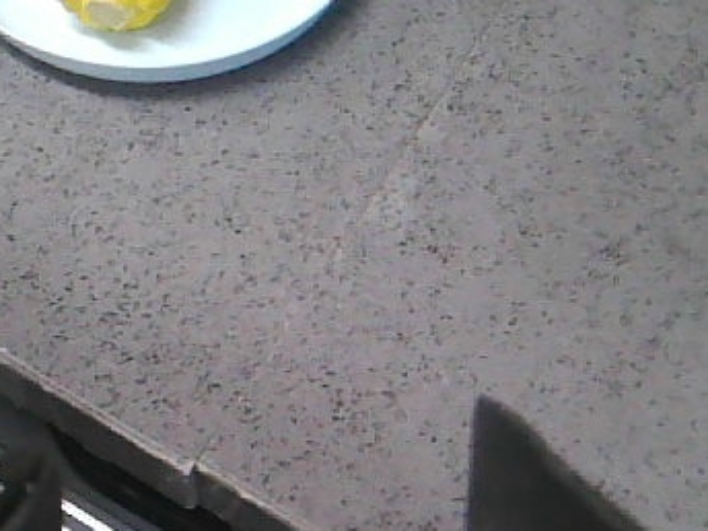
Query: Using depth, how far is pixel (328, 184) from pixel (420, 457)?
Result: Roughly 0.108 metres
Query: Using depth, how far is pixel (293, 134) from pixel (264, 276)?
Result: Roughly 0.064 metres
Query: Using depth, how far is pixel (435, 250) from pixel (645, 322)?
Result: Roughly 0.075 metres
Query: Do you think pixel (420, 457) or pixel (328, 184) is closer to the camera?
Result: Pixel (420, 457)
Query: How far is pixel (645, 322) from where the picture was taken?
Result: Roughly 0.361 metres
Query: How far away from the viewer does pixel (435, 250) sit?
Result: Roughly 0.367 metres
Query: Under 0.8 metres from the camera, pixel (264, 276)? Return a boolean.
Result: True
